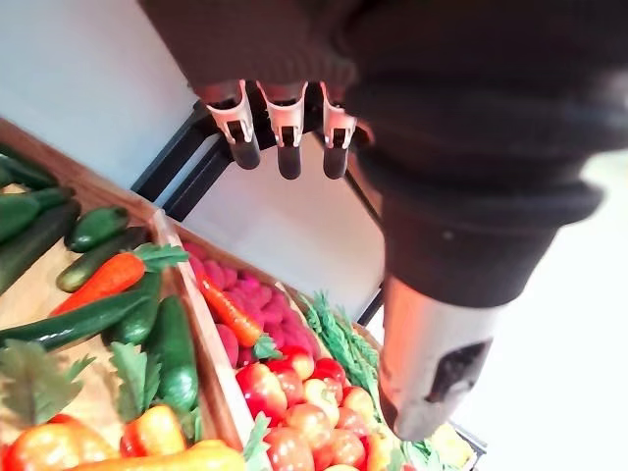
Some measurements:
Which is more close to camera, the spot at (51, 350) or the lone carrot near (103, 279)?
The spot at (51, 350).
